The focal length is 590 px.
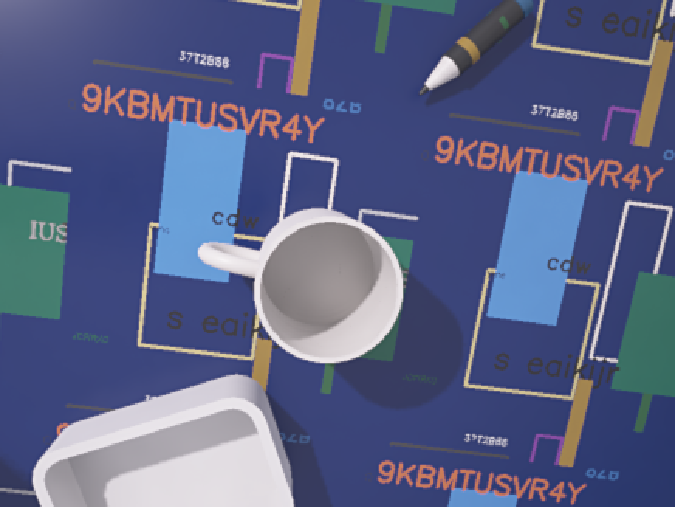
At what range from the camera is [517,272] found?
421 mm

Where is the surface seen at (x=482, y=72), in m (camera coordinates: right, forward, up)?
(0.094, 0.401, 0.118)

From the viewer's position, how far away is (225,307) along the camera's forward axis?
400mm

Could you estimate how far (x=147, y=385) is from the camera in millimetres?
401

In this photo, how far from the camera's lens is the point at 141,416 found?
373mm

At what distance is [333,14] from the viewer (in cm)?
38.5

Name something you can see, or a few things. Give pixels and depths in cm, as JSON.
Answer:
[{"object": "marker", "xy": [480, 37], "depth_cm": 38.0}, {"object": "mug", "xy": [319, 284], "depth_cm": 40.2}, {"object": "tray", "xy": [169, 475], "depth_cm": 40.8}]

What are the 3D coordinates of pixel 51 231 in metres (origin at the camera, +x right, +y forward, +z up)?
(-0.192, 0.380, 0.015)

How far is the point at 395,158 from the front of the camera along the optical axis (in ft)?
1.316

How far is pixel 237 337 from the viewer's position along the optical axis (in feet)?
1.326

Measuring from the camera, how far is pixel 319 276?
1.317 feet
